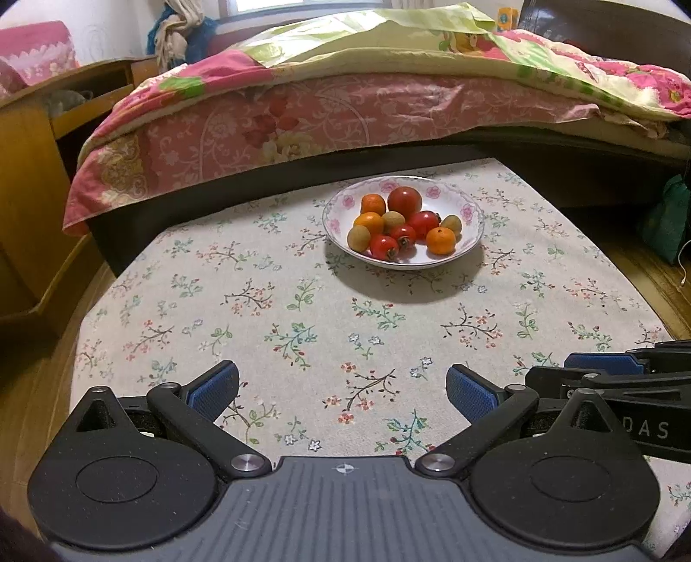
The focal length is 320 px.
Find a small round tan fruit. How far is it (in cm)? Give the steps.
Pixel: (358, 237)
Edge pixels: (354, 250), (363, 226)
Span in the image = sqrt((363 - 354)**2 + (250 - 226)**2) = 26 px
True span ~ 2.7 cm
Depth = focal length * true span / span in the image = 320 * 2.7 / 26 = 33.2 cm
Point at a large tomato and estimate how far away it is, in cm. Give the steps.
Pixel: (404, 199)
Edge pixels: (390, 193), (420, 209)
Span in the image = sqrt((420 - 390)**2 + (209 - 193)**2) = 34 px
True span ~ 4.0 cm
Depth = focal length * true span / span in the image = 320 * 4.0 / 34 = 37.6 cm
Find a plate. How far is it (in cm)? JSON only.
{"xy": [445, 199], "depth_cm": 38.6}
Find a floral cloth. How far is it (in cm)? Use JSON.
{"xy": [344, 350], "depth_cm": 26.9}
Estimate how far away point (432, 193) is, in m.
0.397
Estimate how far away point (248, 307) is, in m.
0.310
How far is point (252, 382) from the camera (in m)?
0.251
